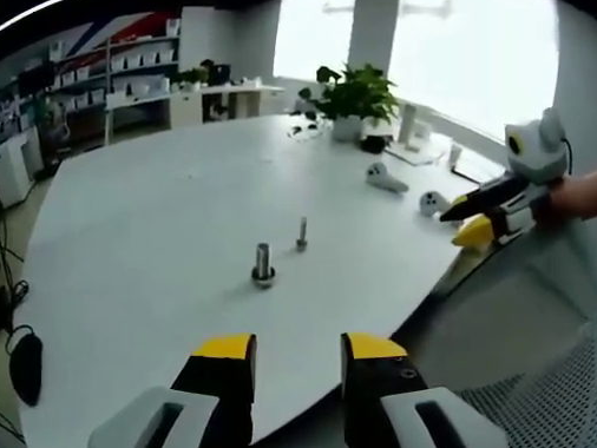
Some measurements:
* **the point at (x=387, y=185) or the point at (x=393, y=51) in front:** The point at (x=387, y=185)
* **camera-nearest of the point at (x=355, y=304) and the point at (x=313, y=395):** The point at (x=313, y=395)
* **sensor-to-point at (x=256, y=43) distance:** 152 in
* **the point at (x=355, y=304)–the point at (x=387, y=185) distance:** 17 in
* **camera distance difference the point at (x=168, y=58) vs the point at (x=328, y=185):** 120 in
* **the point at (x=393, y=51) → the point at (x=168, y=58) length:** 166 in
